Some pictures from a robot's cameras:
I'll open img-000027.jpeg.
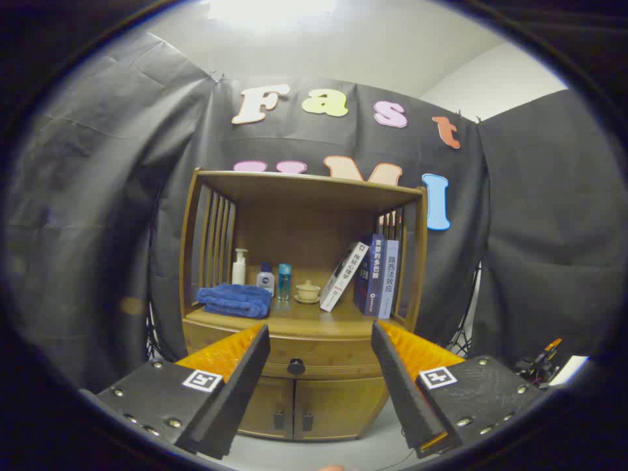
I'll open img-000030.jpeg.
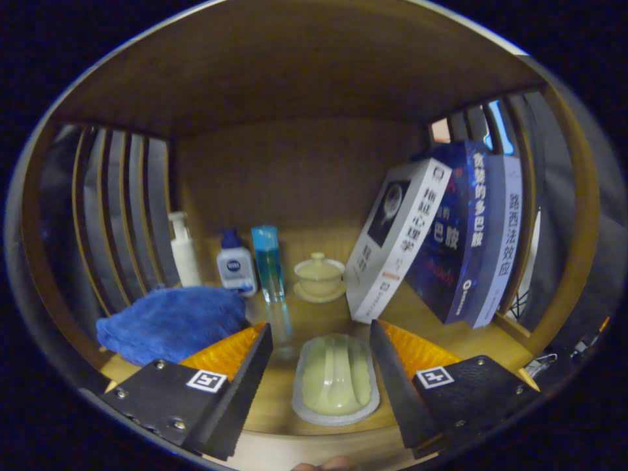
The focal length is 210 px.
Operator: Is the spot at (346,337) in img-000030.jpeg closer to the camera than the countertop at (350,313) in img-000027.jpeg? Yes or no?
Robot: yes
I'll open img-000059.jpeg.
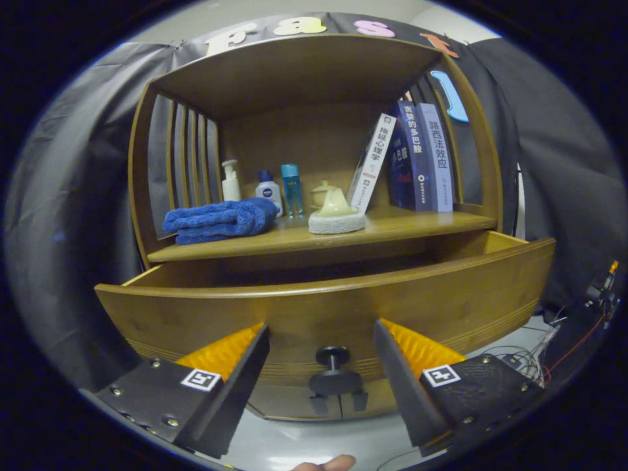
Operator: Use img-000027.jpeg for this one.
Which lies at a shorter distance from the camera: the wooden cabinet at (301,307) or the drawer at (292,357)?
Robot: the drawer
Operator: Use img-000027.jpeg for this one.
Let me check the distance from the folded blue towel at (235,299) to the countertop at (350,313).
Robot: approximately 33 centimetres
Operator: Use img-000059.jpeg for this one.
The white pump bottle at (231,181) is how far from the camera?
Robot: approximately 49 centimetres
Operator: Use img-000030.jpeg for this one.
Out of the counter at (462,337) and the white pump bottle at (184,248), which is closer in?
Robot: the counter
